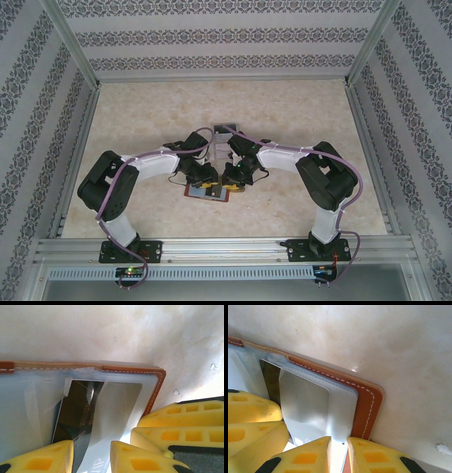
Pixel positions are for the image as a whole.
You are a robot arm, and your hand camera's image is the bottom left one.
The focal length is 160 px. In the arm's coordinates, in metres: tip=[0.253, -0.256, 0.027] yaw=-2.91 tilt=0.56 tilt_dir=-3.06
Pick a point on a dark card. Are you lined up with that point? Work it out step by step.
Dark card: at (78, 416)
Where the gripper would land: (83, 436)
Error right in the image ≈ -0.003 m
Error up in the image ≈ 0.018 m
Image right, in the arm's axes = (cos(yaw), sin(yaw)) = (cos(-2.91), sin(-2.91)) = (-0.973, -0.230)
Image up, in the arm's axes = (-sin(yaw), cos(yaw)) = (0.230, -0.973)
Move = error right · image right + error up · image up = -0.003 · (-0.973, -0.230) + 0.018 · (0.230, -0.973) = (0.007, -0.017) m
Target = tip + move = (0.253, -0.256) + (0.007, -0.017) = (0.260, -0.273) m
Length of the move = √(0.007² + (-0.017)²) = 0.018 m
Lined up (within 0.02 m)? 0.018 < 0.02, so yes
